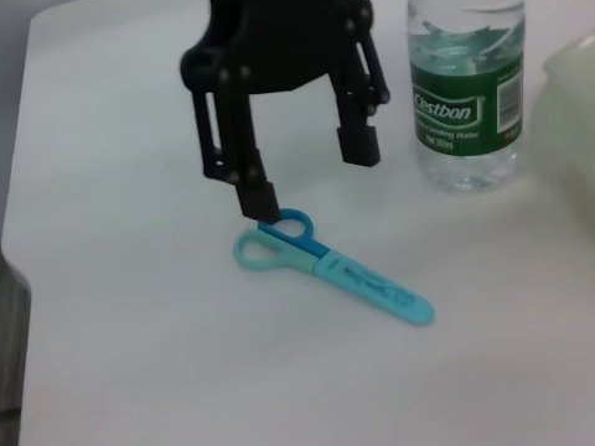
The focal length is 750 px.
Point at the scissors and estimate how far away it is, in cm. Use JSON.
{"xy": [334, 262], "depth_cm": 41.2}
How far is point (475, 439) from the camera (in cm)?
32.3
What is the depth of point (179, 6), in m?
0.733
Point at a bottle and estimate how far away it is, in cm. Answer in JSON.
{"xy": [469, 50], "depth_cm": 38.5}
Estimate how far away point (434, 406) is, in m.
0.339
